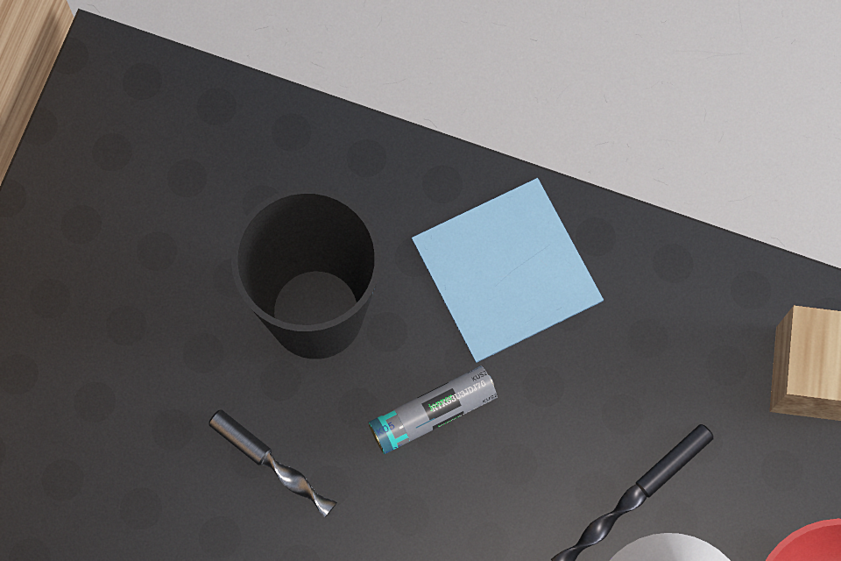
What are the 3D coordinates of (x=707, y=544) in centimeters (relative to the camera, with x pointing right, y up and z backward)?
(12.4, -11.5, -81.3)

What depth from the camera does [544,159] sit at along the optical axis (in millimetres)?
1918

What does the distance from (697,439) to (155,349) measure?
283mm

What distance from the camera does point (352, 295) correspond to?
976mm

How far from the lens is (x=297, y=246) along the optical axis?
3.099ft

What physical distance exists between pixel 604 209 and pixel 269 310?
187 millimetres

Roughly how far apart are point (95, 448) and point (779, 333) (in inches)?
14.03

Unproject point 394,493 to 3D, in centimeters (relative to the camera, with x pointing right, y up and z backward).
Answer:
(-1.3, -10.9, -95.3)

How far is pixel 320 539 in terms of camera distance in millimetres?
947

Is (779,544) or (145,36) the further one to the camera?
(145,36)

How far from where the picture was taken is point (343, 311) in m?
0.974

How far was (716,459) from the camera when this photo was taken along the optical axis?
959 millimetres

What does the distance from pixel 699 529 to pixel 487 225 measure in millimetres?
192

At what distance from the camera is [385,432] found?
94.3 cm

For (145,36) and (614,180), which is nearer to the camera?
(145,36)

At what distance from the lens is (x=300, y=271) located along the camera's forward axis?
0.975 metres
